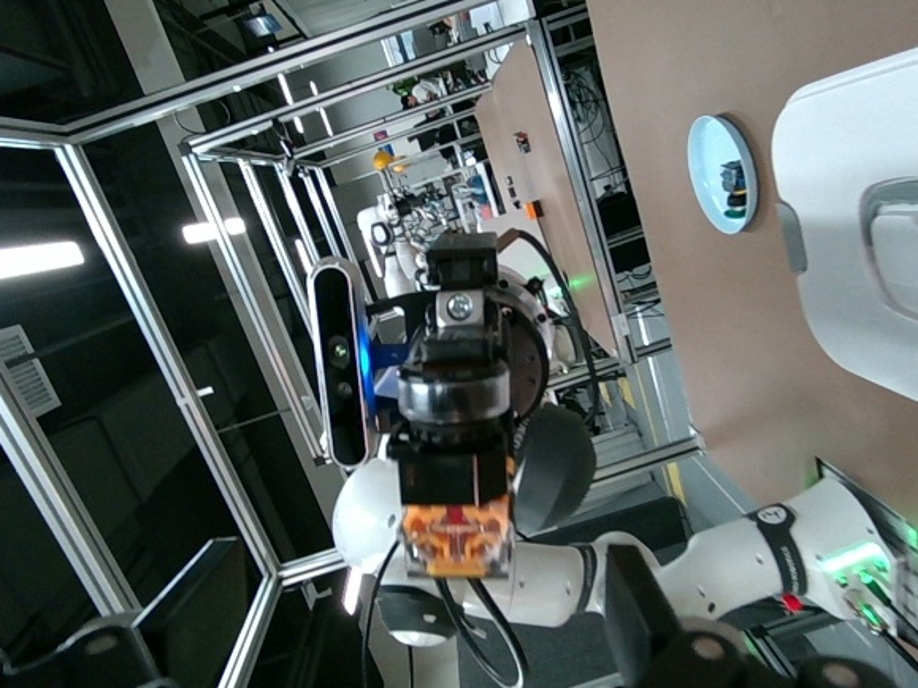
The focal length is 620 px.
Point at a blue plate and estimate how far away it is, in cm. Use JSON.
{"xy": [717, 145], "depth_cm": 88.9}
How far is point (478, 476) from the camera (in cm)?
30.0
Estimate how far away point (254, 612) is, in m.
1.485
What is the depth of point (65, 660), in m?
0.102
